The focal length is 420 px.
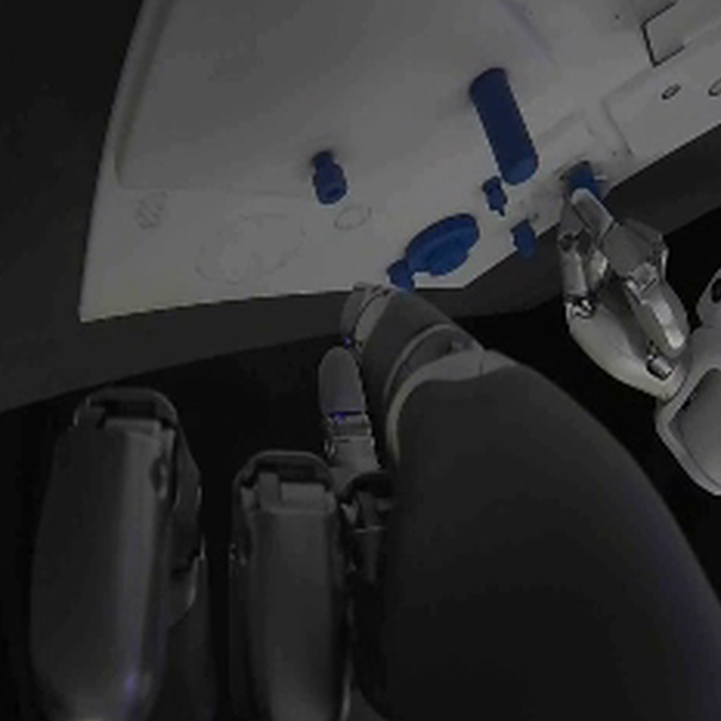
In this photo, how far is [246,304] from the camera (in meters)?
0.307

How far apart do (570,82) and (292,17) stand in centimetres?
16.0

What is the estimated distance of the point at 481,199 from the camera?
0.289 metres

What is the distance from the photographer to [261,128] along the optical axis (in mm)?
140

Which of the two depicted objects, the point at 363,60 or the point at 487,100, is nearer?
the point at 363,60

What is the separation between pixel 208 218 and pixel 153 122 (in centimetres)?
8.0

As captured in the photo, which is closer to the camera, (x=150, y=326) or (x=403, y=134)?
(x=403, y=134)

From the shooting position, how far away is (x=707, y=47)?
0.158 metres

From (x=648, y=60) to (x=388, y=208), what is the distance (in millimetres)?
174

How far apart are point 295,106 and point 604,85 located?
0.589 feet

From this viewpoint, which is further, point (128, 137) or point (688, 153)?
point (688, 153)

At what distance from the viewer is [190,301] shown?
257 mm

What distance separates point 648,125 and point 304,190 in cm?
23.7

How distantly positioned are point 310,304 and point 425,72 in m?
0.231

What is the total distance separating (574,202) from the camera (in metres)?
0.278

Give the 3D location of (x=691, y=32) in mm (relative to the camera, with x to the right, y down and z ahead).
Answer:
(146, -133, 134)

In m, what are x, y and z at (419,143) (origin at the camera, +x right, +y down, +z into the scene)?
(0.025, -0.080, 0.182)

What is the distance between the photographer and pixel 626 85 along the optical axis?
0.640 feet

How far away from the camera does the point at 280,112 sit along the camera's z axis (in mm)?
138

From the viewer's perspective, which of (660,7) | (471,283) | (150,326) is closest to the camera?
(660,7)

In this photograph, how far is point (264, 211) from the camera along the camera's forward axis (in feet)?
0.693

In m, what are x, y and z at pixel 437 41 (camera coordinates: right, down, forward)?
(0.023, -0.091, 0.131)

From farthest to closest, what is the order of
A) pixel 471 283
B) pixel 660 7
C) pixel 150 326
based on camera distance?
pixel 471 283 > pixel 150 326 > pixel 660 7
